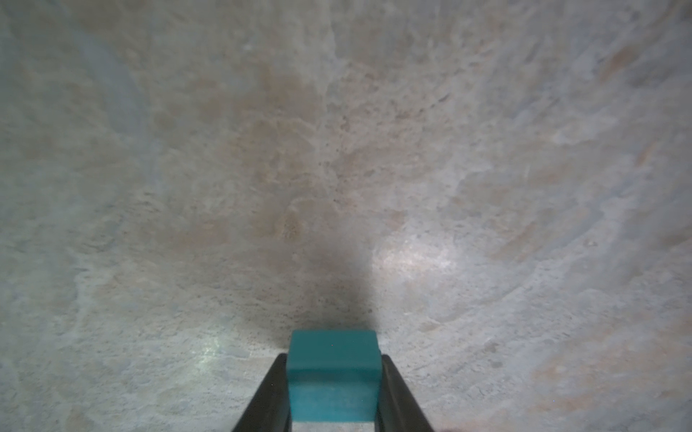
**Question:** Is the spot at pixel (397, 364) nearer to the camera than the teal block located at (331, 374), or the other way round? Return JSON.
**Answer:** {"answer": "teal block located at (331, 374)"}

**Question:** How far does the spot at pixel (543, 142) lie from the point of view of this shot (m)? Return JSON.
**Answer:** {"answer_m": 0.068}

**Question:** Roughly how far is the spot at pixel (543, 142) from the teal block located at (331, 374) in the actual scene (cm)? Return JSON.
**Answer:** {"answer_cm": 8.9}

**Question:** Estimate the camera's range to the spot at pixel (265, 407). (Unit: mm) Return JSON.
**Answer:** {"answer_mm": 65}

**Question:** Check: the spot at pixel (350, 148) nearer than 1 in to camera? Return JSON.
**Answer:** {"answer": false}

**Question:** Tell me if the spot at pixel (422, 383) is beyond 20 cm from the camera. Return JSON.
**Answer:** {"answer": false}

